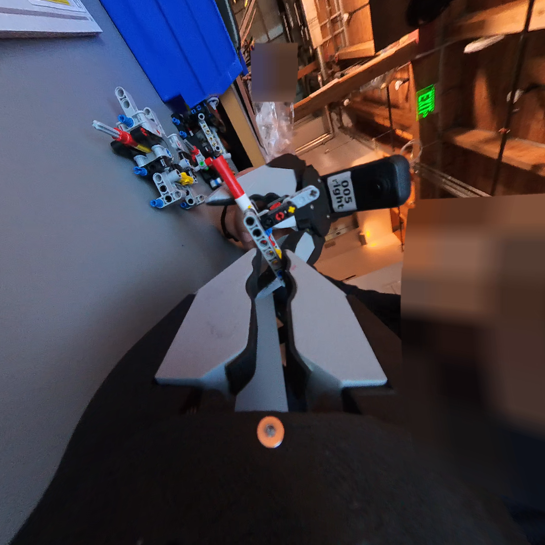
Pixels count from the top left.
Estimate how far the spot at pixel (266, 386) lies from the spot at pixel (305, 284) in the physical scene. I need it in centimetres.

approx. 18.0 centimeters

As seen in the photo, which lies farther from the camera: the spot at pixel (516, 174) or the spot at pixel (9, 189)?

the spot at pixel (516, 174)

between the spot at pixel (21, 256) and the spot at pixel (266, 386) which is further from camera

the spot at pixel (266, 386)

